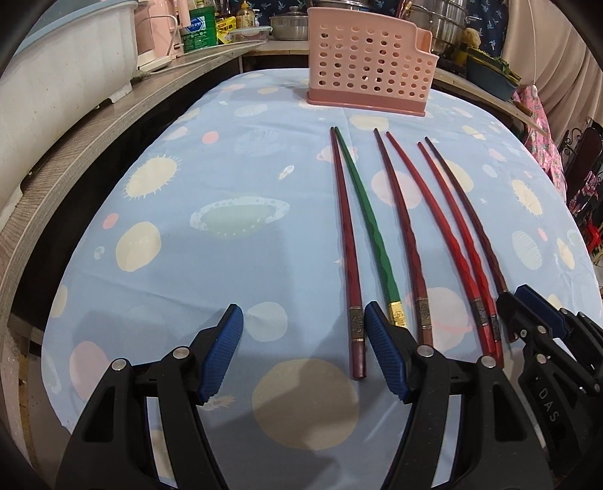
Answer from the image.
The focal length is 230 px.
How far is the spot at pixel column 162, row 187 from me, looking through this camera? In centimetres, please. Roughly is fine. 19cm
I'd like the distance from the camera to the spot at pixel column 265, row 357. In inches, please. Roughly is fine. 4in
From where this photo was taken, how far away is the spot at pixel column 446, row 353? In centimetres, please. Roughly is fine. 11cm
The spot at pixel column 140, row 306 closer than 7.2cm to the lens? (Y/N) N
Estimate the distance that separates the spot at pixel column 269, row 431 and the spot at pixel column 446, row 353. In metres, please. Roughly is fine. 0.11m
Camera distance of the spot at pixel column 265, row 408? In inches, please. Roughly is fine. 4in
